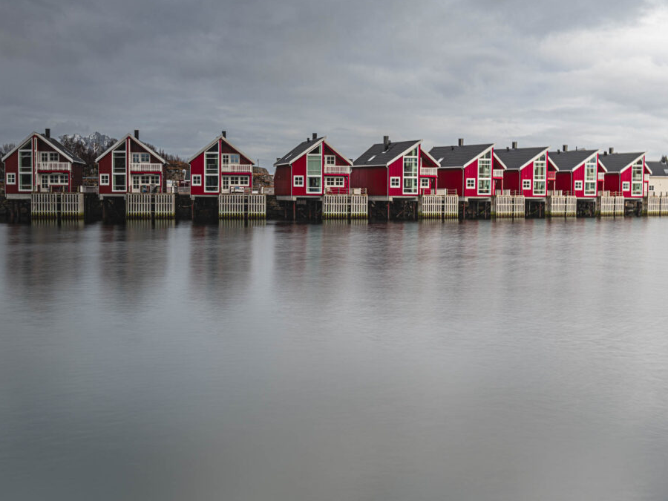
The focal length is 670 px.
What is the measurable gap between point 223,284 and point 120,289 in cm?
321

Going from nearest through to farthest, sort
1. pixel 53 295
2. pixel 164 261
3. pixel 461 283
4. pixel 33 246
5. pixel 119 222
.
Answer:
1. pixel 53 295
2. pixel 461 283
3. pixel 164 261
4. pixel 33 246
5. pixel 119 222

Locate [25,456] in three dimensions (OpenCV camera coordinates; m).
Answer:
(-3.47, 2.32, 7.45)

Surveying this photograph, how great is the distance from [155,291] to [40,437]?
12125 mm

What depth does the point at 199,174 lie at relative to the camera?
67.1m

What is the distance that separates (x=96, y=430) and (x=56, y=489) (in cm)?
153

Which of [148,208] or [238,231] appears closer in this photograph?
[238,231]

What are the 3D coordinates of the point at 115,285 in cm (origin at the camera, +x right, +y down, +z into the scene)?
(-698, 111, 2119)

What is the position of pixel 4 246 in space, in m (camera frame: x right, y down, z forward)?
(-18.01, -0.25, 36.18)

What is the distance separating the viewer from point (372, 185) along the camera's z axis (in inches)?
2974

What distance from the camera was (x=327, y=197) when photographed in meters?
70.6

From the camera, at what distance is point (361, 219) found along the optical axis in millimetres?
74274

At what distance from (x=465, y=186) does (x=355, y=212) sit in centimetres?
1541

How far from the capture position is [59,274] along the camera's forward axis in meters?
23.7

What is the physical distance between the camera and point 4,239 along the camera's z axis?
41.1 meters

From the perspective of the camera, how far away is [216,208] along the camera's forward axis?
245ft

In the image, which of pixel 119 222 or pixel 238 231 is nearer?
pixel 238 231

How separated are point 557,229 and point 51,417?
5382 centimetres

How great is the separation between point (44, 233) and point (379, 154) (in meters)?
41.1

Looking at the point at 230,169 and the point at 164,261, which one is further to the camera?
the point at 230,169

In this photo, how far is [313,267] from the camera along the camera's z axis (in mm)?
26802

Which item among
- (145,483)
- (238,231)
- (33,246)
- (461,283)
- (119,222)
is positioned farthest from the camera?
(119,222)

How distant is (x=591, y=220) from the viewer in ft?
253
